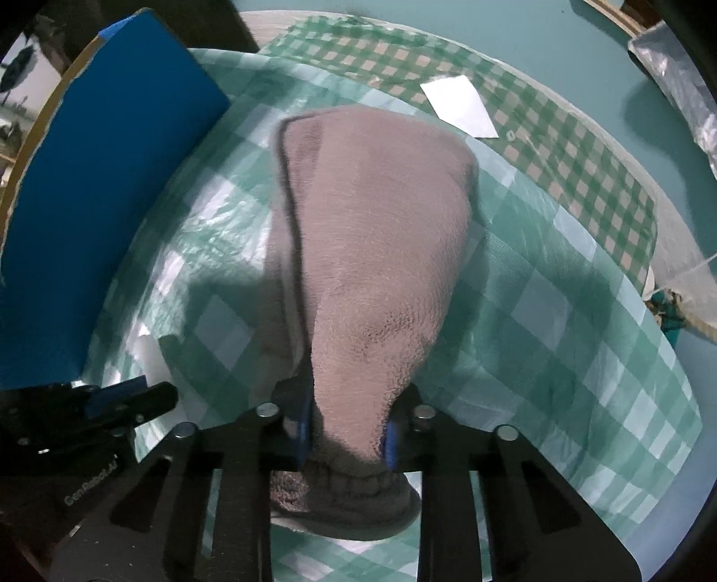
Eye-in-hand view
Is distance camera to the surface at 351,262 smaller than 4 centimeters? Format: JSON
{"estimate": false}
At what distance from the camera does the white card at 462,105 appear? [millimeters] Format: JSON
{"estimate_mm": 443}
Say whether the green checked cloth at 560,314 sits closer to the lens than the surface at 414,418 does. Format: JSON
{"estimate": false}
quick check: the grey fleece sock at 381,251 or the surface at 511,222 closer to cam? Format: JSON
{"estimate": "grey fleece sock at 381,251"}
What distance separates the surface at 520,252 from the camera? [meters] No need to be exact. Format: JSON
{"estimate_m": 0.12}
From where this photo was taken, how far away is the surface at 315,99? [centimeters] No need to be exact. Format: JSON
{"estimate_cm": 15}
